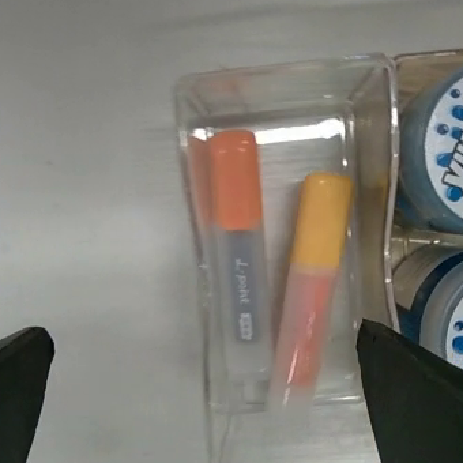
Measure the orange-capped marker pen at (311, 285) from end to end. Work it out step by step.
Real size ~ 12.0 cm
Edge pixels: (291, 405), (330, 173)
Size in the image = sqrt((330 - 291)**2 + (405 - 173)**2) = 235 px
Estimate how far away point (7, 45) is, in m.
0.255
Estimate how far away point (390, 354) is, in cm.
12.2
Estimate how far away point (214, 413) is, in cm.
27.8
